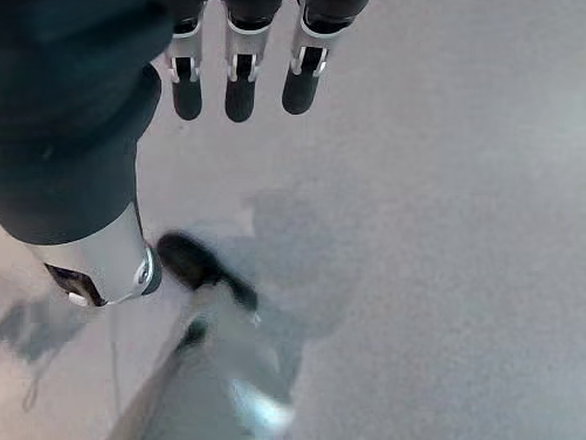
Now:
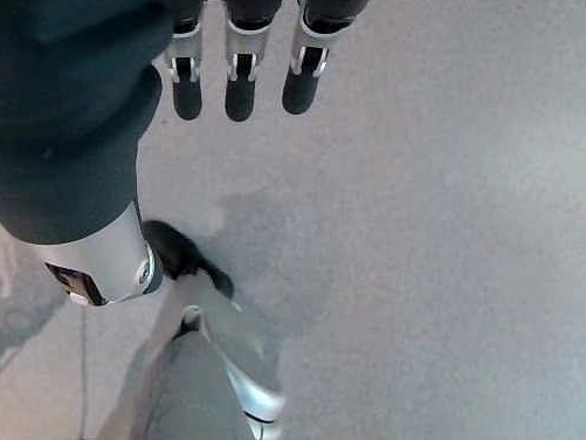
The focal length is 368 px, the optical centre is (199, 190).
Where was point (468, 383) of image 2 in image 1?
[520, 376]
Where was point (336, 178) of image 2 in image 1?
[356, 170]
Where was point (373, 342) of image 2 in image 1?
[412, 339]
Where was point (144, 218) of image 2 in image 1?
[160, 226]
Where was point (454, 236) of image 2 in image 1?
[491, 221]
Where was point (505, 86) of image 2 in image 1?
[532, 54]
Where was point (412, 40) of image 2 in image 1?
[425, 17]
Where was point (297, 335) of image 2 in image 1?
[330, 337]
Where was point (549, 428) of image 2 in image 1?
out of view
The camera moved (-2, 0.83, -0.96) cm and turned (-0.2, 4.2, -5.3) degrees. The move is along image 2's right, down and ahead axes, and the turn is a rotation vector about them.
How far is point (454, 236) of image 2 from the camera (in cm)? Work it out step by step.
Same point in image 1: (491, 221)
Lens distortion: small
Without the rotation = (491, 221) rotated by (0.2, -4.2, 5.3) degrees = (446, 242)
Disparity in x = 446 - 454 = -8 px, too small to triangulate
Estimated depth ≈ 61.0 cm
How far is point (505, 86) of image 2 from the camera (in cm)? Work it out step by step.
Same point in image 1: (532, 54)
Lens distortion: small
Without the rotation = (532, 54) rotated by (0.2, -4.2, 5.3) degrees = (496, 89)
Disparity in x = 496 - 505 = -9 px, too small to triangulate
Estimated depth ≈ 64.1 cm
